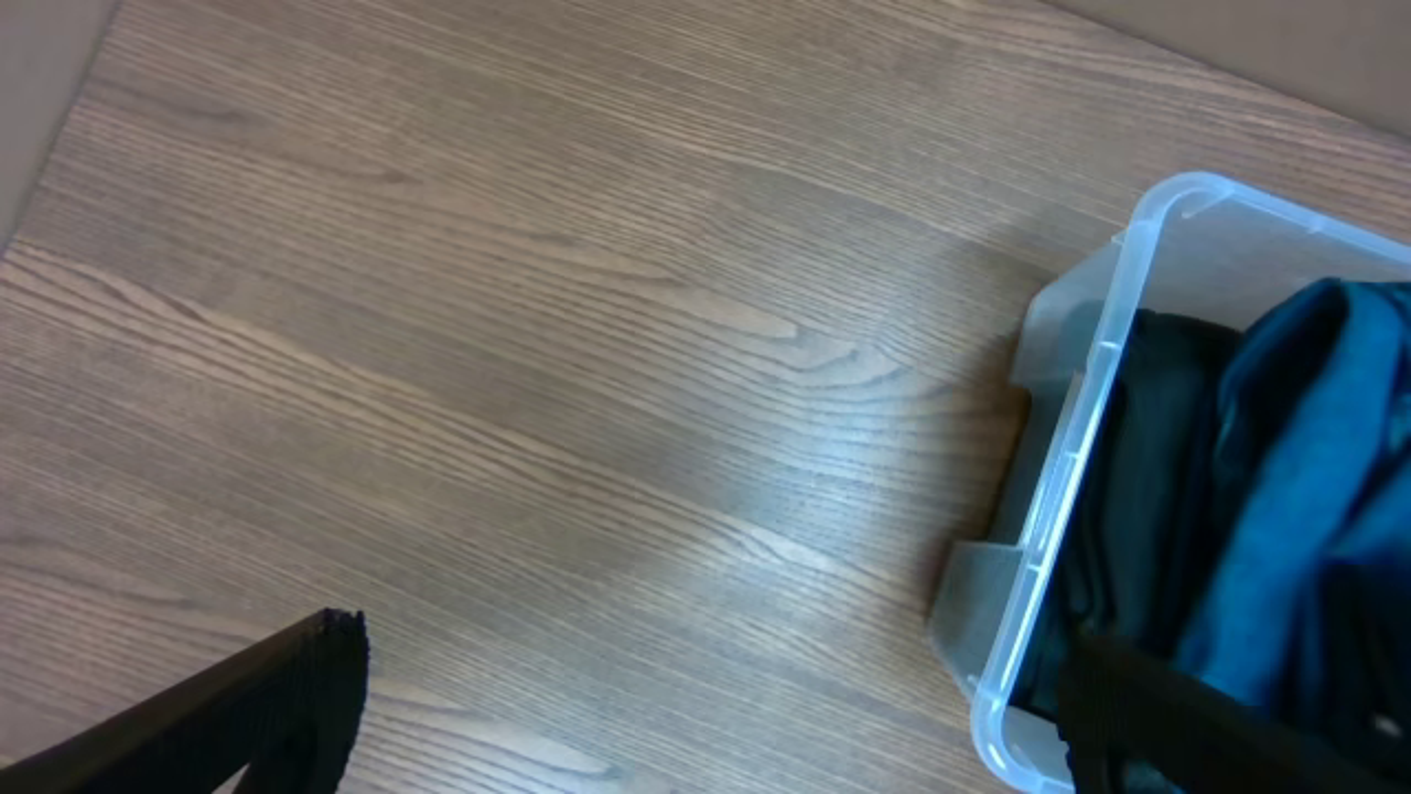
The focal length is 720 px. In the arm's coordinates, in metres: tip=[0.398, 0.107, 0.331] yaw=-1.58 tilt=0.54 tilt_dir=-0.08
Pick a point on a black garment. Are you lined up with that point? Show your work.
Black garment: at (1118, 592)
Going straight down, the gripper lands at: (685, 501)
Gap right in the picture ≈ 0.197 m
Gap up in the picture ≈ -0.034 m
Picture right, in the arm's axes = (cos(yaw), sin(yaw)) = (cos(-1.58), sin(-1.58)) = (-0.009, -1.000)
Picture up, in the arm's axes = (-sin(yaw), cos(yaw)) = (1.000, -0.009)
Move = gap right × picture right + gap up × picture up = 0.197 × (-0.009, -1.000) + (-0.034) × (1.000, -0.009) = (-0.036, -0.197) m
Goal = tip + move = (0.398, 0.107) + (-0.036, -0.197) = (0.362, -0.090) m
Length of the move = √((-0.036)² + (-0.197)²) = 0.200 m
Lined up (within 0.02 m)? 0.200 ≥ 0.02, so no
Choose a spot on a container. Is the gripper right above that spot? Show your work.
Container: at (1222, 250)
Going straight down, the gripper lands at: (685, 501)
Gap right in the picture ≈ 0.259 m
Gap up in the picture ≈ 0.128 m
Picture right, in the arm's axes = (cos(yaw), sin(yaw)) = (cos(-1.58), sin(-1.58)) = (-0.009, -1.000)
Picture up, in the arm's axes = (-sin(yaw), cos(yaw)) = (1.000, -0.009)
Move = gap right × picture right + gap up × picture up = 0.259 × (-0.009, -1.000) + 0.128 × (1.000, -0.009) = (0.126, -0.260) m
Goal = tip + move = (0.398, 0.107) + (0.126, -0.260) = (0.524, -0.153) m
Length of the move = √(0.126² + (-0.260)²) = 0.289 m
Lined up (within 0.02 m)? 0.289 ≥ 0.02, so no
